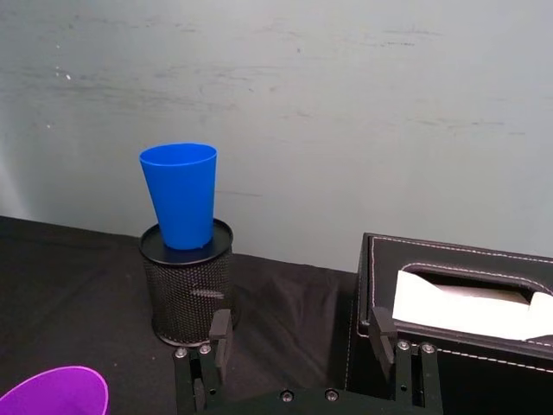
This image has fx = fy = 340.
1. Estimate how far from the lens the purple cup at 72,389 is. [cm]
20.8 centimeters
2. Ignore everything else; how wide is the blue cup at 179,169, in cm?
5.1 centimeters
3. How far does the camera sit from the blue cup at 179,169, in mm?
256 millimeters
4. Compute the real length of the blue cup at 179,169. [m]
0.094 meters
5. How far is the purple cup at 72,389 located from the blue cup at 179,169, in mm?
158 millimeters
